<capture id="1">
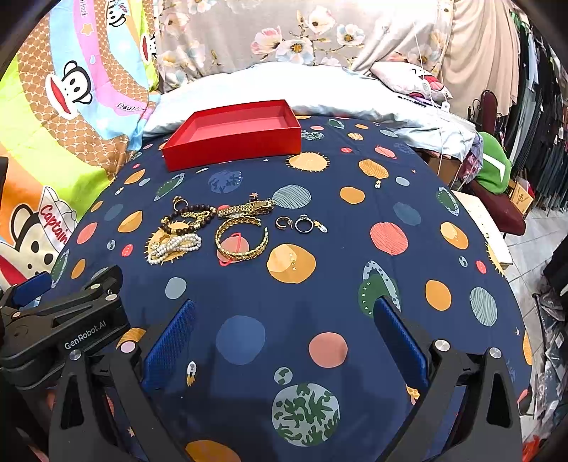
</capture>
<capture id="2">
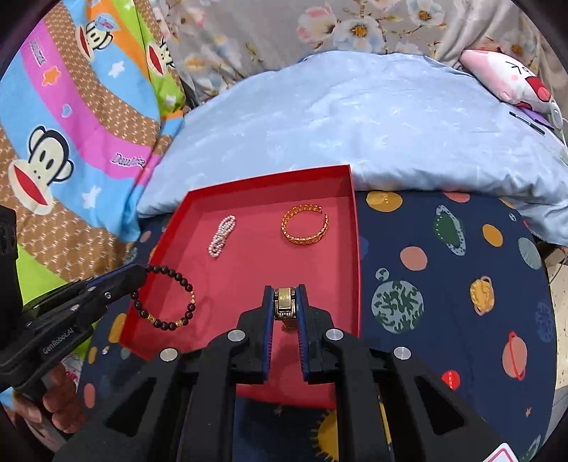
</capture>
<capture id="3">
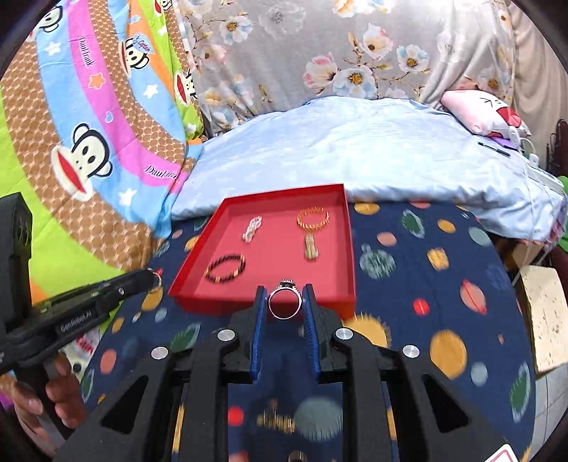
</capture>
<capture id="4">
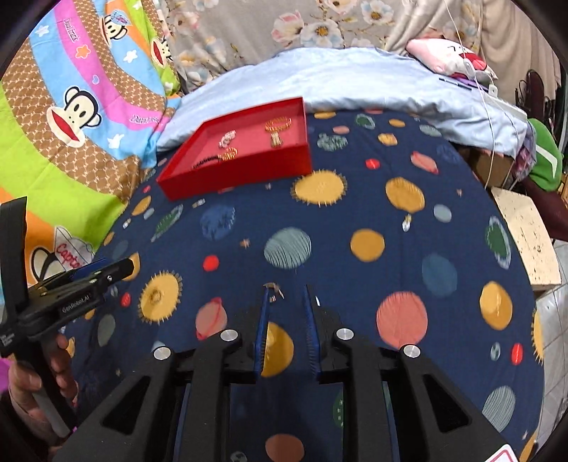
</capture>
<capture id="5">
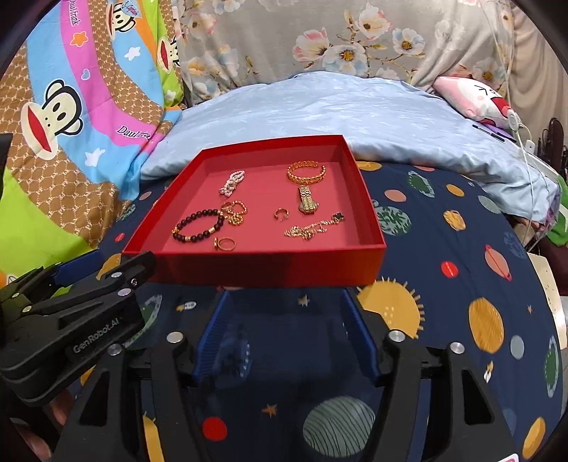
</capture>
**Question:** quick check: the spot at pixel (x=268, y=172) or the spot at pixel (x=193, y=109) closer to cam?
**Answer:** the spot at pixel (x=268, y=172)

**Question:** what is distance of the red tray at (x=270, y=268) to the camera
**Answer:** 16.8 centimetres

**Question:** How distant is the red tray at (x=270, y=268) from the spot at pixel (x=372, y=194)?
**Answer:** 18.4 centimetres

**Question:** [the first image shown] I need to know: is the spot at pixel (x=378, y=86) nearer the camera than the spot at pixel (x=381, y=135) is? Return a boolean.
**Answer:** false

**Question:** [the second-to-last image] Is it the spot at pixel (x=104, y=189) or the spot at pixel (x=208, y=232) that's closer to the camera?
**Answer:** the spot at pixel (x=208, y=232)

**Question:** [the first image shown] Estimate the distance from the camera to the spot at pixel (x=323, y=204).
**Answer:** 26.8 centimetres

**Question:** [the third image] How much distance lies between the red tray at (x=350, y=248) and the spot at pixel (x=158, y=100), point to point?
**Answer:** 84.6 centimetres

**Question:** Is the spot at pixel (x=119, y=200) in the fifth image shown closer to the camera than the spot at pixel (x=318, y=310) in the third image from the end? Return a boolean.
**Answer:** false

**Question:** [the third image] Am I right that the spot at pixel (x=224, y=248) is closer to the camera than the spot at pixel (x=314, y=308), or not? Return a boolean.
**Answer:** false

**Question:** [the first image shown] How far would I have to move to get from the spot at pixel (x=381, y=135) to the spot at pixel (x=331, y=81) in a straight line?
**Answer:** 64.9 centimetres

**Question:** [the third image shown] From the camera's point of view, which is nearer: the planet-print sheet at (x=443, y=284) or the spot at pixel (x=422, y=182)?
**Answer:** the planet-print sheet at (x=443, y=284)

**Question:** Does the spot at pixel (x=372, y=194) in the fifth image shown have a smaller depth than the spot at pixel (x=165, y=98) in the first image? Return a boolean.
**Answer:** true

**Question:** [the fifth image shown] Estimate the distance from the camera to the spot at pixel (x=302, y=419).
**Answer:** 11.1 centimetres

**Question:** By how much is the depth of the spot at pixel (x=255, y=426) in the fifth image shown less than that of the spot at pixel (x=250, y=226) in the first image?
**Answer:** 13.9 centimetres

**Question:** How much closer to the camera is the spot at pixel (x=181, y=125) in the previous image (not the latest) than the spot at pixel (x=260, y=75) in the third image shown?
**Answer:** 35.8 centimetres

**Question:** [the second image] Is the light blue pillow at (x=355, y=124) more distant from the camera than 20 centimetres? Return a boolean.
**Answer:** true

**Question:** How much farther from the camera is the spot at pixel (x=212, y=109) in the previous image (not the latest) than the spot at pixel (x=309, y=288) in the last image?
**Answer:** 34.8 centimetres

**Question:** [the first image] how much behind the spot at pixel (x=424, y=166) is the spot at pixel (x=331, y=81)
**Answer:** 49.7 centimetres

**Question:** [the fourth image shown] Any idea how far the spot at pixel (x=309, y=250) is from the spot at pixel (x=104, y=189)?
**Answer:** 48.7 centimetres

